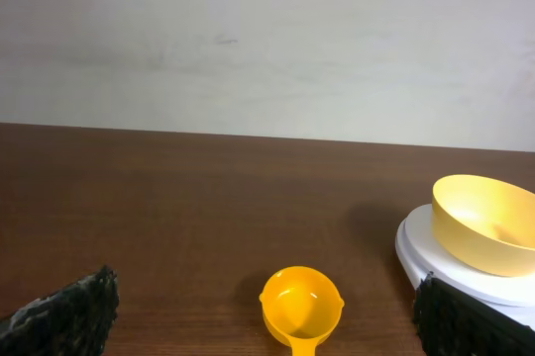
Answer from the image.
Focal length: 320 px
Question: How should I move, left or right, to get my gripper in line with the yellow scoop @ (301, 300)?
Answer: Hmm, right.

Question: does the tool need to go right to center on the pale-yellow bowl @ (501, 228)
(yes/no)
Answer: Yes

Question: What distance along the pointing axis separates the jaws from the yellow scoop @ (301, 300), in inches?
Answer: Roughly 5.3 inches.

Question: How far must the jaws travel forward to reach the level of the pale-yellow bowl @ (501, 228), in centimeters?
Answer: 21.1 centimeters more.

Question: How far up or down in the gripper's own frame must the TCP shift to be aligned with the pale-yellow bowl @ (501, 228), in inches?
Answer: Move 4.9 inches down.

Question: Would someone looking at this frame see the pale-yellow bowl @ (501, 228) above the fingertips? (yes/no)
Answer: Yes.

